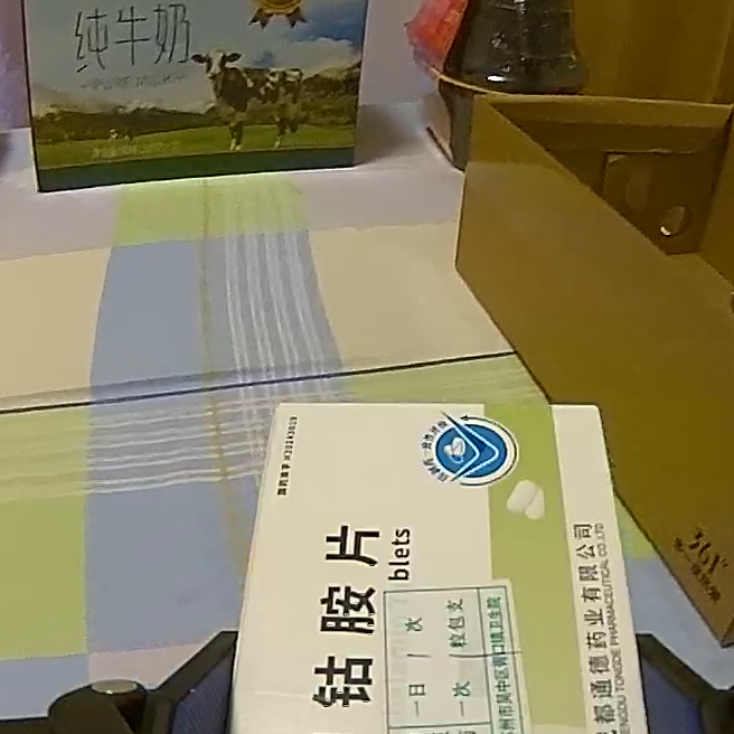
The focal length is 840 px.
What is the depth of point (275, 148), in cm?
64.8
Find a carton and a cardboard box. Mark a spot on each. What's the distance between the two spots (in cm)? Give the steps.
Carton: at (439, 706), depth ≈ 12.9 cm
Cardboard box: at (177, 50), depth ≈ 56.5 cm
Offset in the image plane ≈ 39.6 cm
Depth offset = 56.5 − 12.9 = 43.6 cm
Distance = √(offset in the image plane² + depth offset²) = √(39.6² + 43.6²) = 58.9 cm
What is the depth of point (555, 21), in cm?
60.7
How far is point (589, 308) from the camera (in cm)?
40.1
